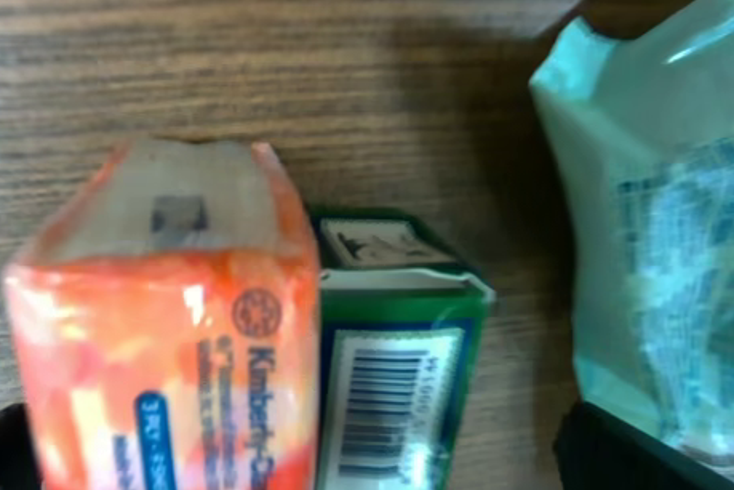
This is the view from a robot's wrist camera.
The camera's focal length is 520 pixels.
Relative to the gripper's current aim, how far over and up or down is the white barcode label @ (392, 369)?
0.5 in right, 1.1 in up
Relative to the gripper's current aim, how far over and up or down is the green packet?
0.6 in right, 1.5 in up
